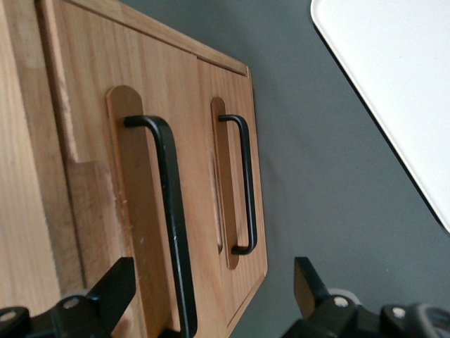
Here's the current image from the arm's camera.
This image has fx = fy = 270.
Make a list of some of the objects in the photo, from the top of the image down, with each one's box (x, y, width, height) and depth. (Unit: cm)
wooden cabinet: [0, 0, 266, 337]; 15.7 cm
white board: [311, 0, 139, 232]; 33.3 cm

